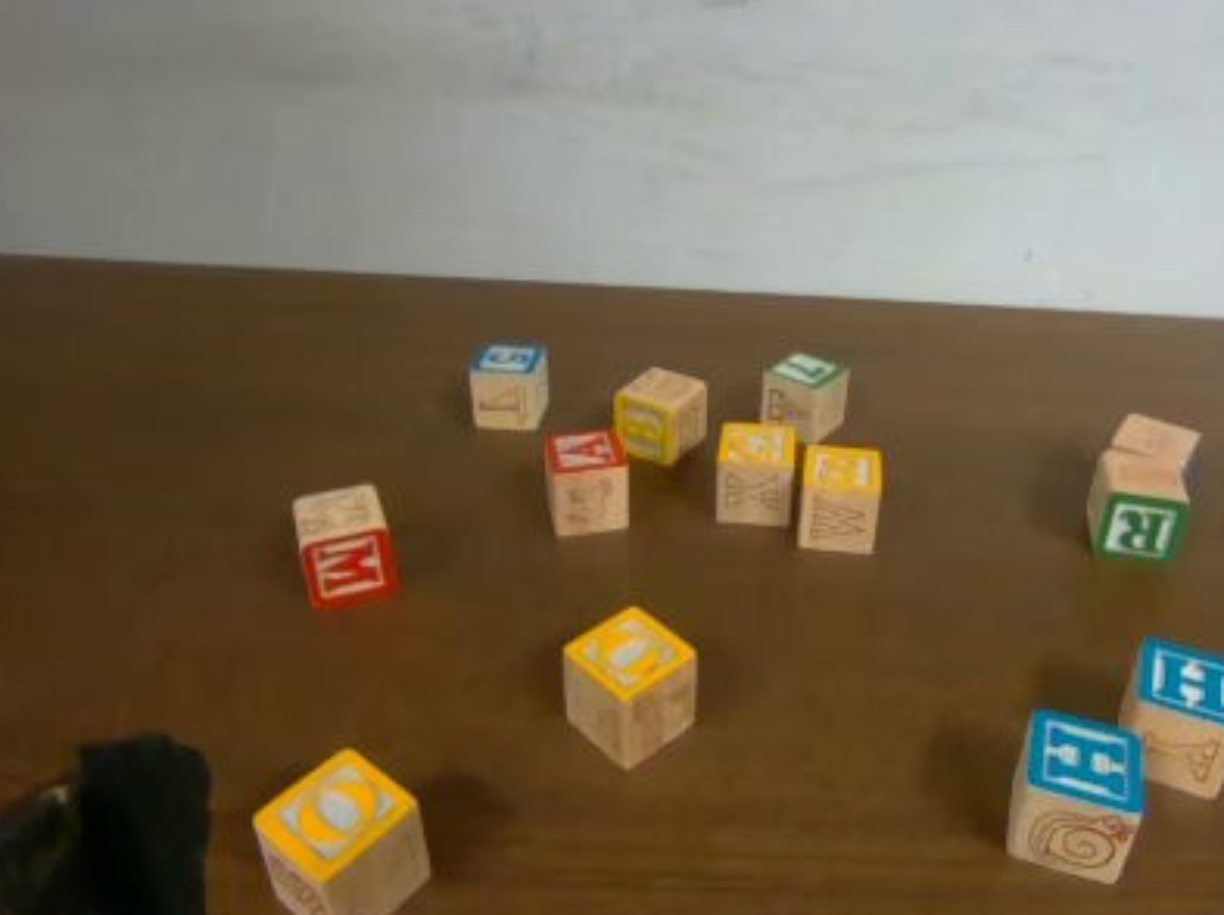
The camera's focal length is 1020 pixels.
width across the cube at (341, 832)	40 millimetres
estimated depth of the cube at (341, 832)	250 millimetres
